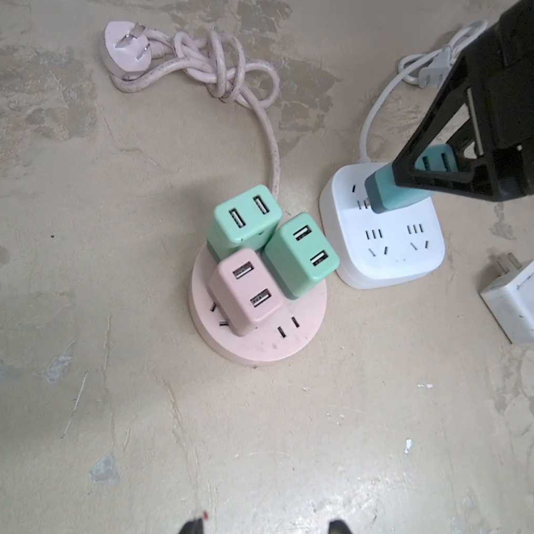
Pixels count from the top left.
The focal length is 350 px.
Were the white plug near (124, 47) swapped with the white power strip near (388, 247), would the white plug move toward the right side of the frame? yes
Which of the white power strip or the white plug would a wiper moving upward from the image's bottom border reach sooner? the white power strip
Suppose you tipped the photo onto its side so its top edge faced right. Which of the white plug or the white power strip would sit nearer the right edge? the white plug
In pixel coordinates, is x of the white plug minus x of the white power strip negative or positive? negative
